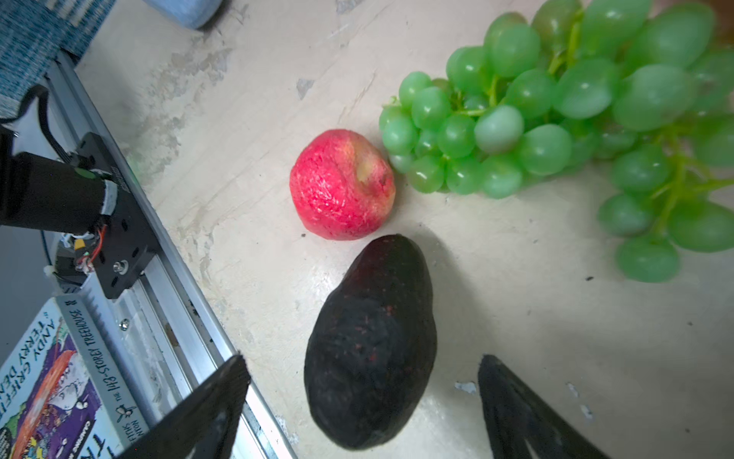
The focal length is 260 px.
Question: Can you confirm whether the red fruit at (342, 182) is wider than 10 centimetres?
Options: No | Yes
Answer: No

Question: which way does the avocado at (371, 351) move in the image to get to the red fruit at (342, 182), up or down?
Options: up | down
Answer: up

